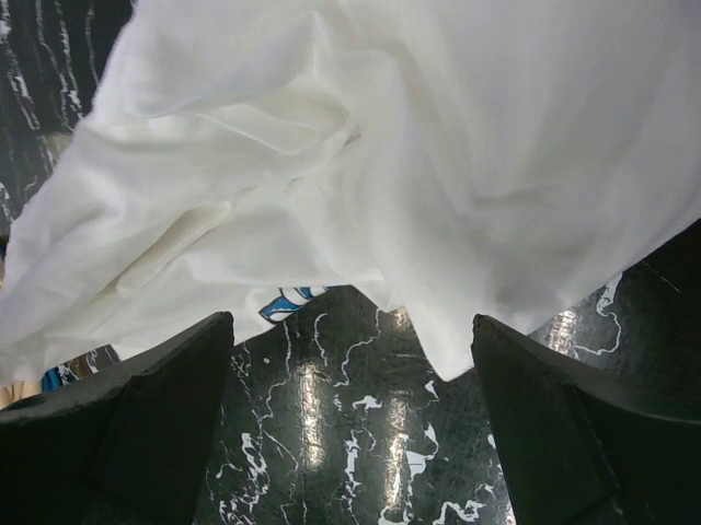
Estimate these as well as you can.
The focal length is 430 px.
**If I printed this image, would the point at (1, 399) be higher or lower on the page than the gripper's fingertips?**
lower

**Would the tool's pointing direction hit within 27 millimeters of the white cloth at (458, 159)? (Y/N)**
N

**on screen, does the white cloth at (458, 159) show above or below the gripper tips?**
above

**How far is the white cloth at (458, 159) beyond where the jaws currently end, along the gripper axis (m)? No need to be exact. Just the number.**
0.07

